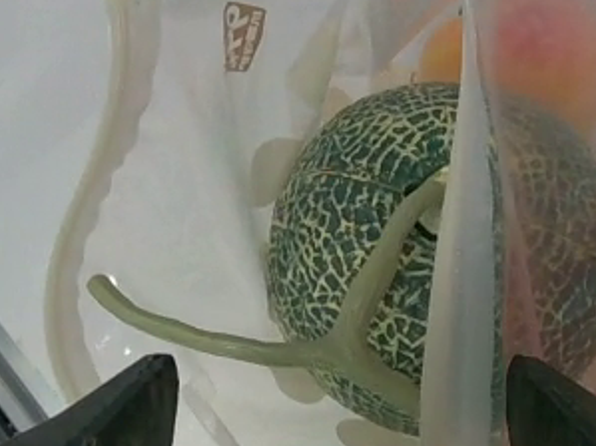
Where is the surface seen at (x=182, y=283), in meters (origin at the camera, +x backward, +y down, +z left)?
(-0.403, 0.031, 0.059)

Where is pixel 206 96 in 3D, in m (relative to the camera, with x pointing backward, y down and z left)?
(-0.434, -0.068, 0.049)

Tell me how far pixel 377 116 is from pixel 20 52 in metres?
0.312

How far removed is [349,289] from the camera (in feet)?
0.744

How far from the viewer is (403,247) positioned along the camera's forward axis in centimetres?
22.4

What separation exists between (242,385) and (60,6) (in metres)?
0.264

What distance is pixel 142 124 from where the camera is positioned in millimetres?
445

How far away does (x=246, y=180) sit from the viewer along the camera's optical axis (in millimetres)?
406

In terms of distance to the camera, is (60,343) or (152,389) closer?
(152,389)

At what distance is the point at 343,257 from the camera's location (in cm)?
23.2

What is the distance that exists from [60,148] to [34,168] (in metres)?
0.019

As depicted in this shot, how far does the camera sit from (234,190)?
0.407 m

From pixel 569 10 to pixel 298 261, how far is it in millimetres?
232

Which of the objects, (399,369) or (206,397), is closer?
(399,369)

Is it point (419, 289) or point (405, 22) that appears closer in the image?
point (419, 289)

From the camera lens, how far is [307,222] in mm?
243

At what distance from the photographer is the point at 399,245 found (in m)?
0.223
